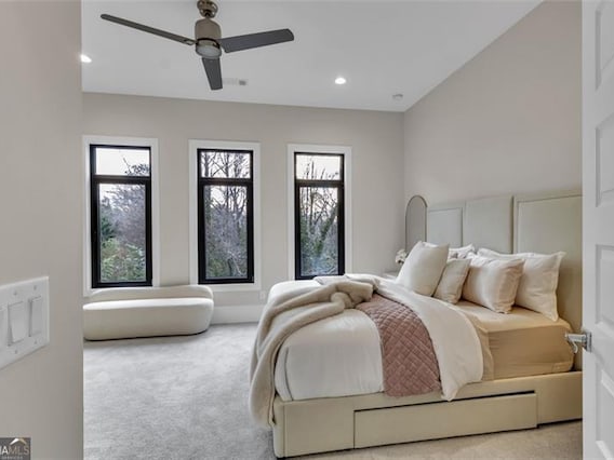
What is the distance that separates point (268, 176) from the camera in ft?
15.1

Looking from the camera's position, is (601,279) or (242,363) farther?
(242,363)

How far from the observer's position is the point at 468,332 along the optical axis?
198cm

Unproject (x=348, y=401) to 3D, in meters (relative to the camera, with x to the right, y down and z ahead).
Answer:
(0.23, 0.95, 1.87)

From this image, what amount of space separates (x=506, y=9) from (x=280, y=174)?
2.94 metres

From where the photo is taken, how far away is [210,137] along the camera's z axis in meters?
4.47

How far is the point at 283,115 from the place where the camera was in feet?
15.2

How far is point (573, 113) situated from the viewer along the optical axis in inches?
91.9

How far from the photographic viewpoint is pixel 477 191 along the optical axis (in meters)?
3.37

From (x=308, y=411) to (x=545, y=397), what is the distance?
59.0 inches

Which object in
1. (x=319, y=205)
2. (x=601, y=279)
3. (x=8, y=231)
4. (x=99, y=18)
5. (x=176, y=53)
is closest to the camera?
(x=8, y=231)

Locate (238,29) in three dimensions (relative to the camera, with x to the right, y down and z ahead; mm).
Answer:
(-581, -1703, 2868)

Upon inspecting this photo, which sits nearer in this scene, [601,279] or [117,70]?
[601,279]

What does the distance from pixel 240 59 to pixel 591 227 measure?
3312 mm

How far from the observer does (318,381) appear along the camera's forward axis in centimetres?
183

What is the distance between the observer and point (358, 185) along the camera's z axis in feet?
15.9

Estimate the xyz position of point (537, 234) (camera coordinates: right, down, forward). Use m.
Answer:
(1.74, 0.04, 2.53)

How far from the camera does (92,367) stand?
307 centimetres

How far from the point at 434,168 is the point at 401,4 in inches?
81.1

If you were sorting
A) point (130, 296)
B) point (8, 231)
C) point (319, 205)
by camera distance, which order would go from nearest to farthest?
1. point (8, 231)
2. point (130, 296)
3. point (319, 205)

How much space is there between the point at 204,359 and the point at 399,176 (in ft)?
11.6

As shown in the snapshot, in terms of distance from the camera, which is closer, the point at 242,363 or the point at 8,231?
the point at 8,231

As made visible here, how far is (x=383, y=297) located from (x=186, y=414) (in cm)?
161
